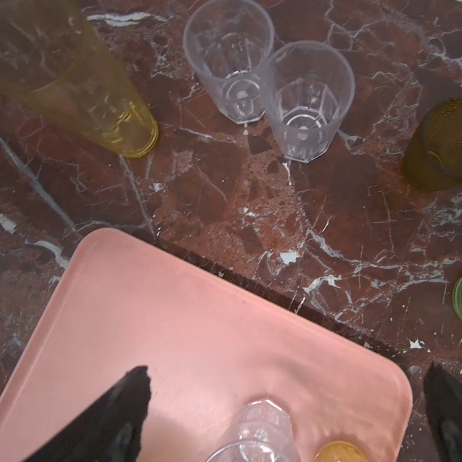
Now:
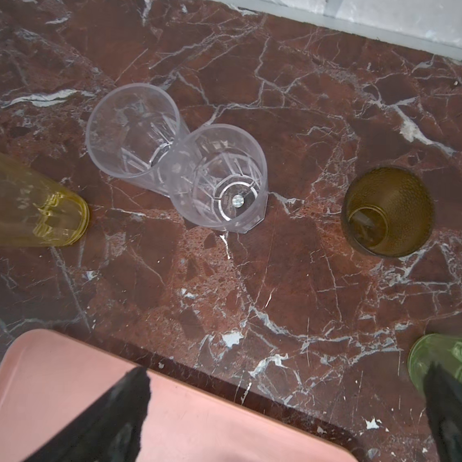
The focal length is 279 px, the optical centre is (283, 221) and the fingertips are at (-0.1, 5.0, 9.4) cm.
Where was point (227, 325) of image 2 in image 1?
[285, 244]
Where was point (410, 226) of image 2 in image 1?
out of view
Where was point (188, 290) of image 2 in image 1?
[250, 210]
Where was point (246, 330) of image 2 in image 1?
[302, 251]
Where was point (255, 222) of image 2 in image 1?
[318, 153]
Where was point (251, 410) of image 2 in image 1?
[306, 320]
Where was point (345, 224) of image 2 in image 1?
[409, 158]
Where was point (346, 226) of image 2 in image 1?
[413, 158]
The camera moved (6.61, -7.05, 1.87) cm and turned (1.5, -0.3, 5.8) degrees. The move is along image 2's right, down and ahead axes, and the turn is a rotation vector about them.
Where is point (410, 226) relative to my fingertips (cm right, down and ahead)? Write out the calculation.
In image 1: out of view, so can't triangulate
Estimated depth ≈ 25.9 cm
Right of the camera = (x − centre x) × depth ÷ focal length = (410 − 283) × 25.9 ÷ 279 = 11.8 cm
Down from the camera = (y − centre y) × depth ÷ focal length = (226 − 221) × 25.9 ÷ 279 = 0.5 cm
Offset = (right, down, depth) − fingertips = (11.8, 0.5, 25.9) − (-0.1, 5.0, 9.4) = (11.9, -4.5, 16.5) cm
If I closed now, would that point be between the fingertips? no
